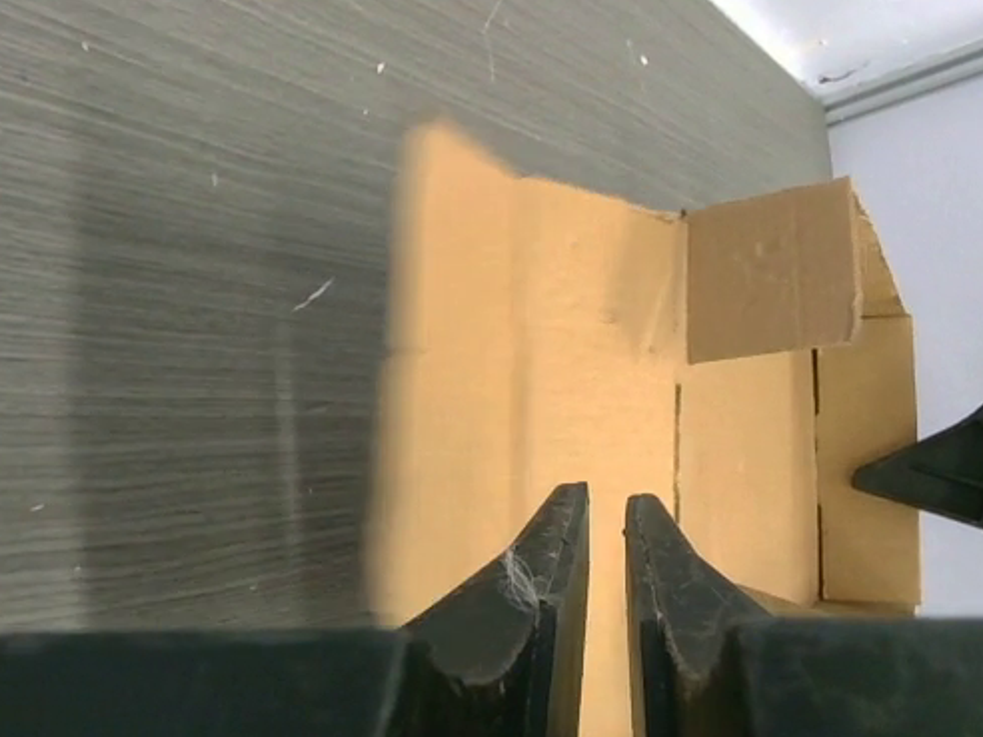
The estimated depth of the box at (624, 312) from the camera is 0.27 m.
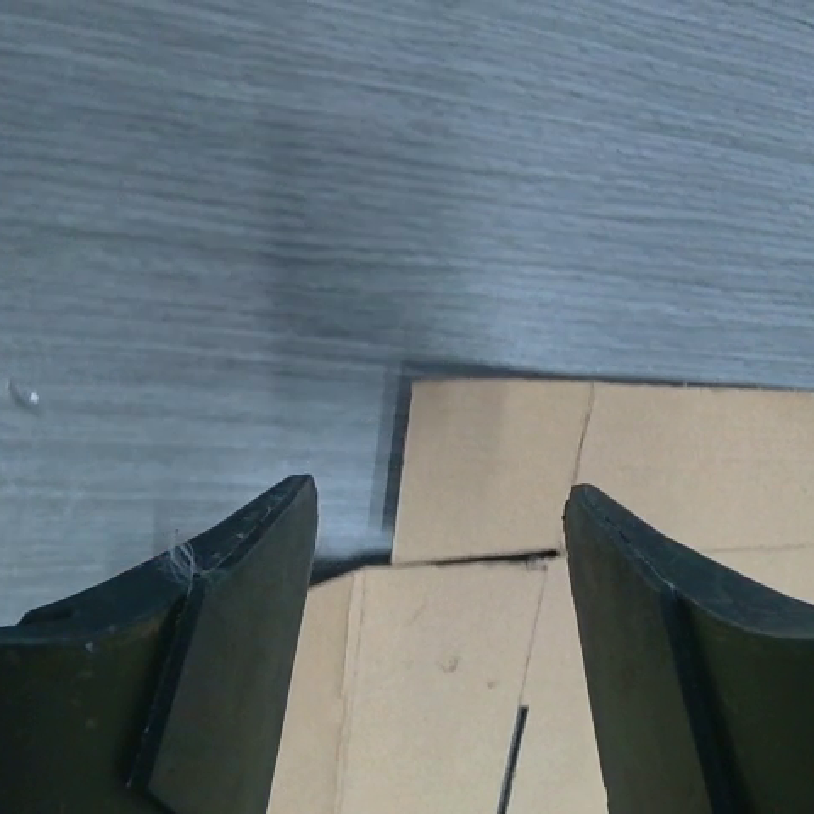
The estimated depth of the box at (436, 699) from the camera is 0.23 m.
